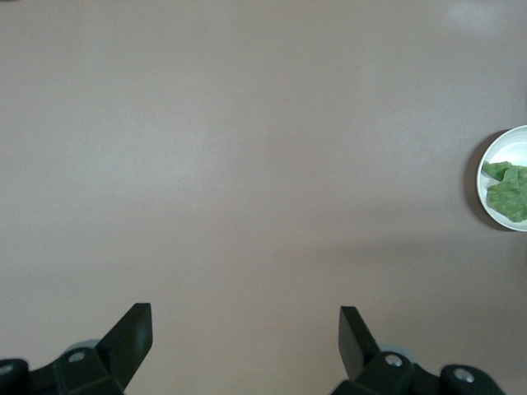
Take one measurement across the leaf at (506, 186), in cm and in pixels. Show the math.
True size ≈ 8.9 cm
Endpoints: (506, 169), (506, 216)
Size in the image = 216 - 169 = 47 px
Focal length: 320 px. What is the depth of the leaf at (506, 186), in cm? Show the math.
Depth = focal length · true size / size in the image = 320 · 8.9 / 47 = 60.6 cm
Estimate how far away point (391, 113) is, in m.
0.605
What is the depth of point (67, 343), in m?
0.644
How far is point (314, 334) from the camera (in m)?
0.638
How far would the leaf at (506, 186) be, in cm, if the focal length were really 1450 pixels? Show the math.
Depth = focal length · true size / size in the image = 1450 · 8.9 / 47 = 274.6 cm
